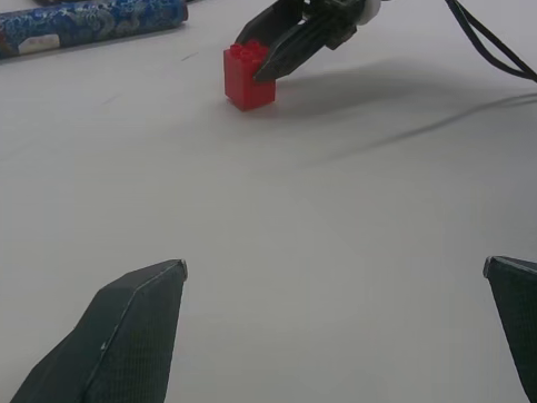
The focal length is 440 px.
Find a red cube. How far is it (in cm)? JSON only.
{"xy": [249, 75], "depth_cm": 32.7}
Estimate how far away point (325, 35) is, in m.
0.320
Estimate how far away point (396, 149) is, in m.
0.300
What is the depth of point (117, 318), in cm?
6.8
